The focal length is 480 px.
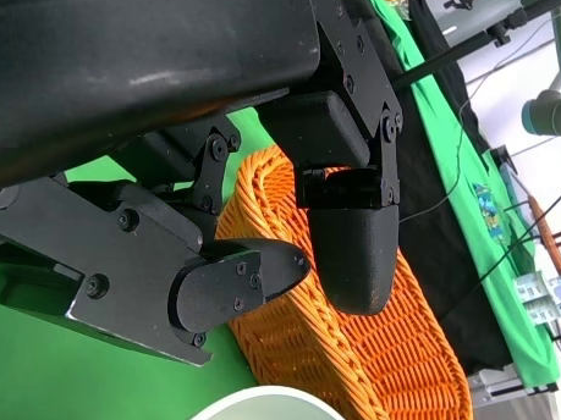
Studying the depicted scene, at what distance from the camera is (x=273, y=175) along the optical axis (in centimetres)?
36.8

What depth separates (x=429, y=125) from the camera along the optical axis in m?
0.881

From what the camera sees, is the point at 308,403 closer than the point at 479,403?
Yes

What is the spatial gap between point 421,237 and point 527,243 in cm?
39.3

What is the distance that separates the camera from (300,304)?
11.23 inches

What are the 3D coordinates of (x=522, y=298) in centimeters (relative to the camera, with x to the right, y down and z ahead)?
(51.2, 18.8, 96.7)

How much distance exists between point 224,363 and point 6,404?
0.148 metres

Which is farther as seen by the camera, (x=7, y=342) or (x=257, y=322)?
(x=257, y=322)

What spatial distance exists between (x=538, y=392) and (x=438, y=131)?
62.7 centimetres

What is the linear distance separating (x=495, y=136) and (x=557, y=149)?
9.72 inches

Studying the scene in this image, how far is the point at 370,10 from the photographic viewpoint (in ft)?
2.740

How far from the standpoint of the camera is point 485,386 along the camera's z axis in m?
1.042

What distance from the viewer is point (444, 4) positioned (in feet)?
5.014

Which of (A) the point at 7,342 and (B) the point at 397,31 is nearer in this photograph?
(A) the point at 7,342

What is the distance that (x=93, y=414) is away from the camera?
25.4 cm

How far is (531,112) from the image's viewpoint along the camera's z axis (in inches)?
57.85

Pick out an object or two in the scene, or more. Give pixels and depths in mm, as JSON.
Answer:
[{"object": "basket", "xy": [383, 366], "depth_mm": 459}]

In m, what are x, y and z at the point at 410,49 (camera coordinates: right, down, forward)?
(0.258, -0.321, 0.932)
